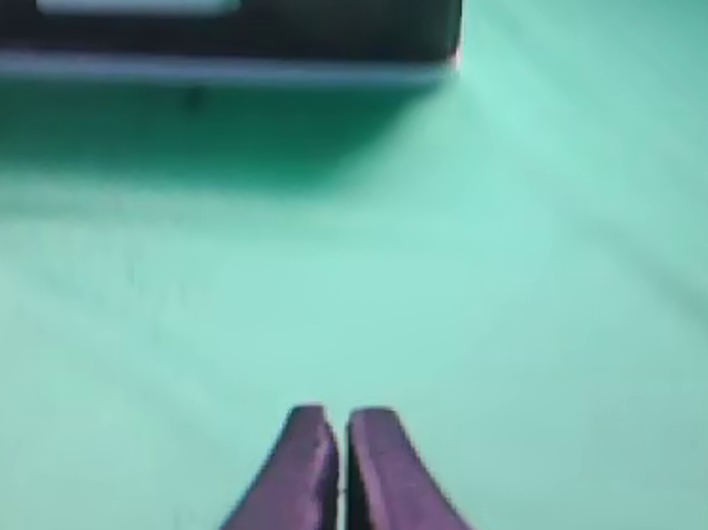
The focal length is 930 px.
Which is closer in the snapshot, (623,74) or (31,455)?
(31,455)

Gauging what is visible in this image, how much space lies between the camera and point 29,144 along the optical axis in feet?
1.49

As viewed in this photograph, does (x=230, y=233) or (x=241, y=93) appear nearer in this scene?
(x=230, y=233)

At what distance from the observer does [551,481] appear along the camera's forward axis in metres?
0.29

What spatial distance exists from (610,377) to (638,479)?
4.3cm

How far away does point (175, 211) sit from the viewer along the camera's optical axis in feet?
1.34

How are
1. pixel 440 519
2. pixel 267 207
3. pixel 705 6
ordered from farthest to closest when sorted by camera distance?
1. pixel 705 6
2. pixel 267 207
3. pixel 440 519

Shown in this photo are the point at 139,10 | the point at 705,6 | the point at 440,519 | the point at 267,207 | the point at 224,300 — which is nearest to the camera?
the point at 440,519

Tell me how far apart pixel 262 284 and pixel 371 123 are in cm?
13.3

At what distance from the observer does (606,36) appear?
1.786 ft

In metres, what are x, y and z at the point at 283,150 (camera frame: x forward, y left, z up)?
(0.445, 0.034, 0.055)

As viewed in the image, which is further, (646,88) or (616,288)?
(646,88)

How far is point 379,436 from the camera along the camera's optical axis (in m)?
0.11

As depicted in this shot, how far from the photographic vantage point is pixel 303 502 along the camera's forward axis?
9.1cm

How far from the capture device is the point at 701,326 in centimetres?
34.3

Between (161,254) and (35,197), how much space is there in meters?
0.08

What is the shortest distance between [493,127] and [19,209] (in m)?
0.23

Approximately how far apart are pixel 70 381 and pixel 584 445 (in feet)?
0.57

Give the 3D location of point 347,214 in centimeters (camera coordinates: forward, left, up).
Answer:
(40.2, 0.3, 2.2)

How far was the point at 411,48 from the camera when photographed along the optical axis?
0.48 metres

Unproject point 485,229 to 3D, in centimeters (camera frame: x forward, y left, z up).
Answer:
(39.1, -5.5, 1.5)

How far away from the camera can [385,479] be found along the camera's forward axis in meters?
0.10

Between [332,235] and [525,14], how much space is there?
0.26 metres
